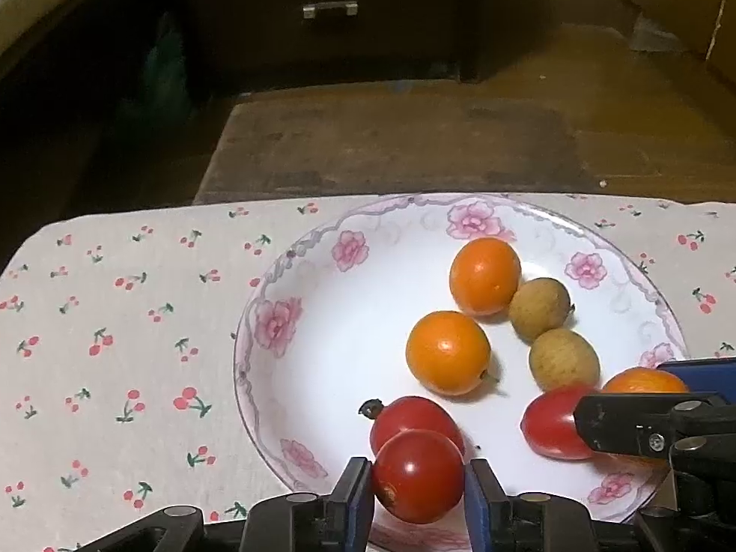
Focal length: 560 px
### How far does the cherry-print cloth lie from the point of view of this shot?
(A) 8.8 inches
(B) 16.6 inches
A

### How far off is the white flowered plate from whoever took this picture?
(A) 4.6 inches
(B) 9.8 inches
B

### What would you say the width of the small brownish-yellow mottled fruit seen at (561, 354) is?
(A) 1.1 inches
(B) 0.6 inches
A

